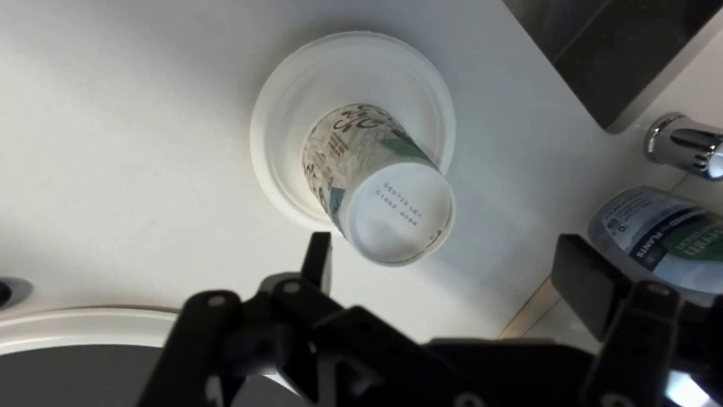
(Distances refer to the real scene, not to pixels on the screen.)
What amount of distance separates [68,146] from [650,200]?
458 millimetres

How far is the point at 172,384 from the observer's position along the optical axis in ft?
0.265

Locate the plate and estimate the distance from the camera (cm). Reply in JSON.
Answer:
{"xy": [353, 70], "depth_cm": 28.6}

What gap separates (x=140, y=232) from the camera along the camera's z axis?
12.02 inches

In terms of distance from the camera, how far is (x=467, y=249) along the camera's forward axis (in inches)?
15.02

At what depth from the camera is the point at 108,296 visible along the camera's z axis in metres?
0.319

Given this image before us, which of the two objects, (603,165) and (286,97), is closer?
(286,97)

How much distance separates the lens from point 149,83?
0.877ft

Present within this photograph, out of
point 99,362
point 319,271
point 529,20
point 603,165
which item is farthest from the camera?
point 603,165

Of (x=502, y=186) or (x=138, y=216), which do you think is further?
(x=502, y=186)

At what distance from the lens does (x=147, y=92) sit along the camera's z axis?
0.269 metres

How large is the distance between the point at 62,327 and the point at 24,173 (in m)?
0.111

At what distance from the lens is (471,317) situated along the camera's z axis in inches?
16.36

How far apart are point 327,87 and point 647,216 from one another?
11.42 inches

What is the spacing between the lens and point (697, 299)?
1.014 feet

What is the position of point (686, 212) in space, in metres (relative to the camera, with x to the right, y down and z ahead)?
(0.264, 0.006, 0.339)

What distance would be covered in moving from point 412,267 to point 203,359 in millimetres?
297

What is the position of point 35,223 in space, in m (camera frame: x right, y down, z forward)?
(-0.227, 0.013, 0.286)
